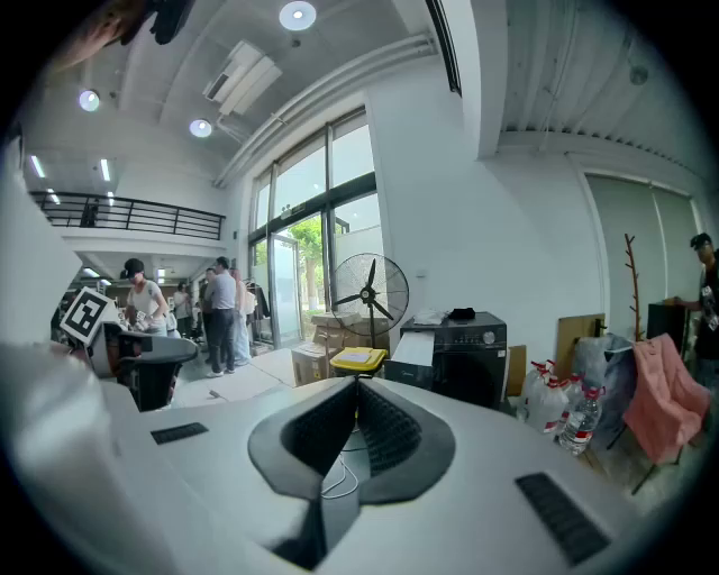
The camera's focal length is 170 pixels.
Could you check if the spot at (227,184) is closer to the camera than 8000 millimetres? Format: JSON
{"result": true}
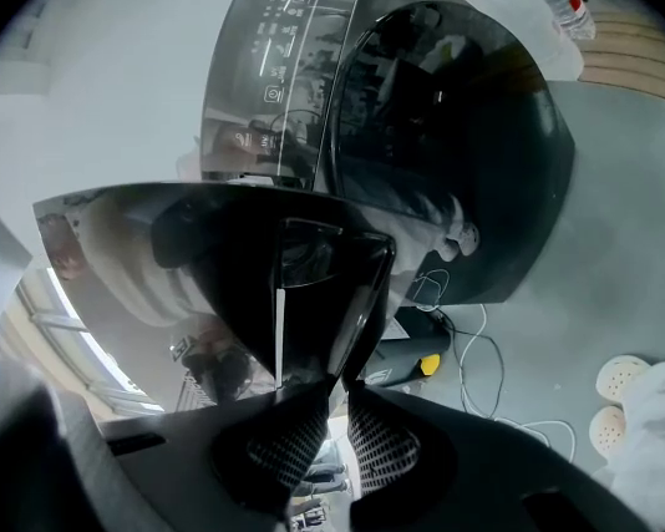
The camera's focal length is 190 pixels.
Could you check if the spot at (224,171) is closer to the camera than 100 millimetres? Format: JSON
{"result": false}
